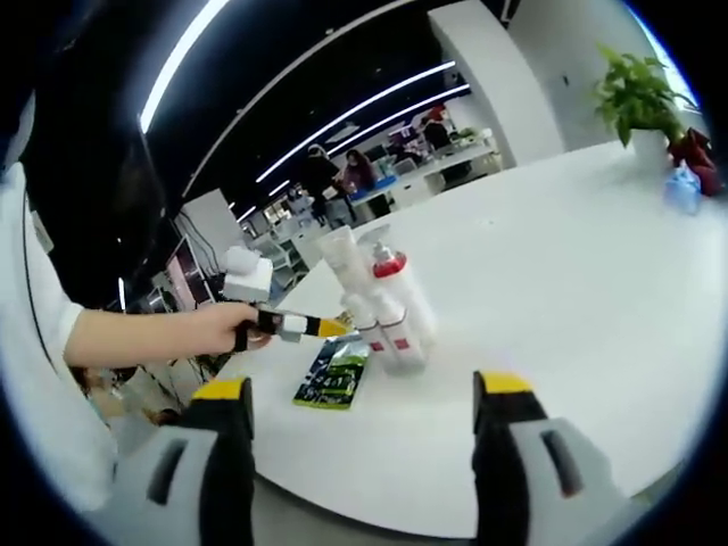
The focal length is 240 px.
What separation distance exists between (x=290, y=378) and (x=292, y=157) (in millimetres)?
4970

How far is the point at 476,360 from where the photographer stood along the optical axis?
9.36 inches

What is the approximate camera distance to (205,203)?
391.8cm

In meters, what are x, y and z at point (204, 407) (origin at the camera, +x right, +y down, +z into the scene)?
(-0.063, 0.055, 0.068)

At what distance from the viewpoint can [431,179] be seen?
238.4 centimetres

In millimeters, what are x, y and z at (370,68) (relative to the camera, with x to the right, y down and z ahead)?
(125, -3073, 2643)

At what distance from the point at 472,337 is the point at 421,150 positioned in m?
4.34

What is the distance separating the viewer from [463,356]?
25.4cm

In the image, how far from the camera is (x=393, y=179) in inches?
115.12

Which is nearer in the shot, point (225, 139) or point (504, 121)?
point (504, 121)

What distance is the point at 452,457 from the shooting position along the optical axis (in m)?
0.15

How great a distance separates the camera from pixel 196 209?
376.0cm

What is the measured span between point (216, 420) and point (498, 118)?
2.77 m

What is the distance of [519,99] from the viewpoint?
1554mm

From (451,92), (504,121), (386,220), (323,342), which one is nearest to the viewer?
(323,342)

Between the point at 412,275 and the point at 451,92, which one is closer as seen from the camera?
the point at 412,275

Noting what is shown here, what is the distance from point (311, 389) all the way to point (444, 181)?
3.05m
